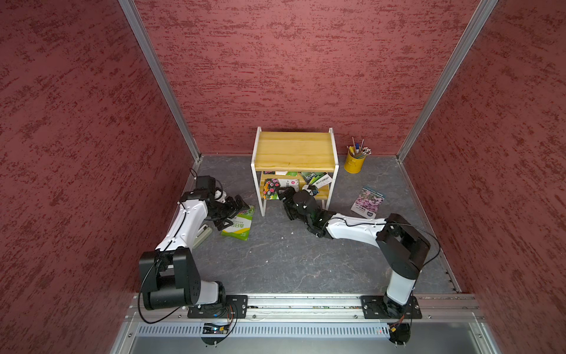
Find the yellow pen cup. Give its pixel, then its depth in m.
(354, 162), 1.088 m
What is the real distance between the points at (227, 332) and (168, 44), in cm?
106.2
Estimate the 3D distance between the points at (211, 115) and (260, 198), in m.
0.520
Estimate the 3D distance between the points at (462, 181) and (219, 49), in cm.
107.6
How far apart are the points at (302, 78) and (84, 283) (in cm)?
99.8
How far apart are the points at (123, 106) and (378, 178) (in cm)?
114.3
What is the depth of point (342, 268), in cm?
84.7
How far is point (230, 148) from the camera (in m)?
1.239
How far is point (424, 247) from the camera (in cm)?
49.9
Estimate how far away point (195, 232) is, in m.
0.529
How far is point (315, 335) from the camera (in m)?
0.712
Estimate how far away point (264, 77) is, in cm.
91.3
